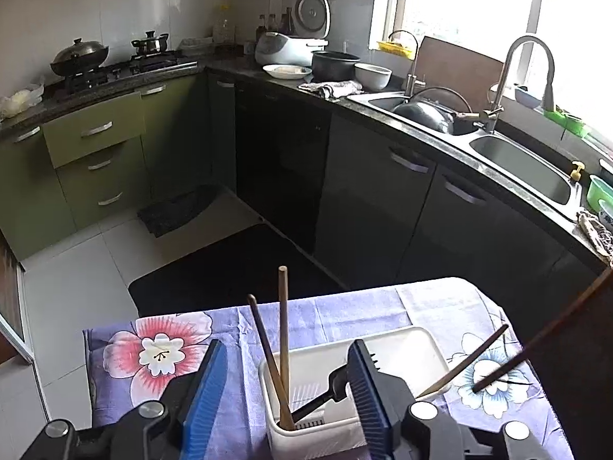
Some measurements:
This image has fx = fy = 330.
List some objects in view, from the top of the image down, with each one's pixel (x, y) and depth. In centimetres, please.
1. black cooking pot: [151, 44], 134.8 cm
2. white rice cooker: [271, 48], 121.3 cm
3. black cooking pot: [81, 57], 107.5 cm
4. black cooking pot: [328, 66], 111.3 cm
5. wooden cutting board: [471, 74], 96.2 cm
6. metal faucet: [411, 83], 110.1 cm
7. stainless steel sink: [495, 150], 93.5 cm
8. black floor mat: [221, 274], 147.2 cm

